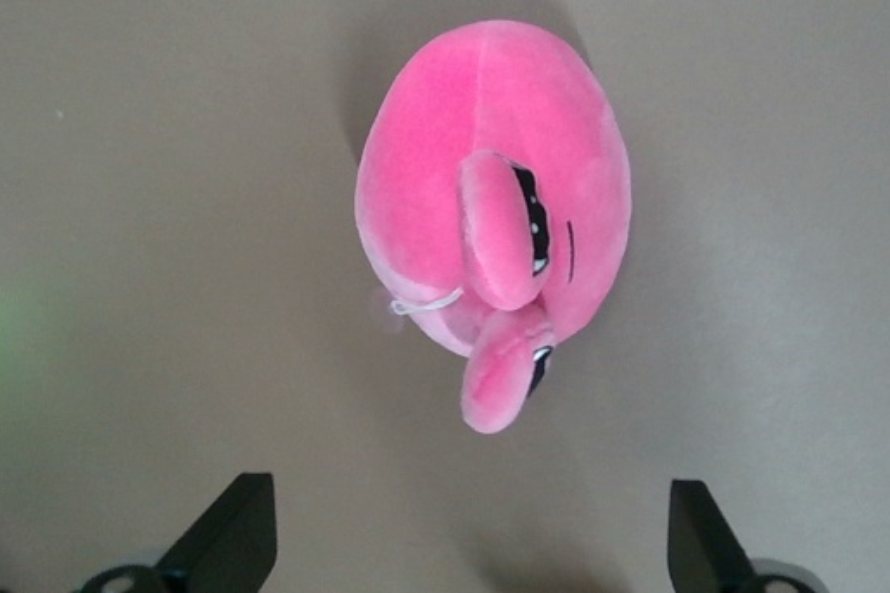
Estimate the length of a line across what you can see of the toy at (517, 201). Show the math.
Real span ≈ 14.0 cm
Edges: (385, 287), (619, 136)
Span in pixels = √((619 - 385)² + (287 - 136)²) = 278 px
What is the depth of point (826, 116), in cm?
38.6
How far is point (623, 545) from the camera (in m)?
0.54
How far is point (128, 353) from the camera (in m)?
0.52
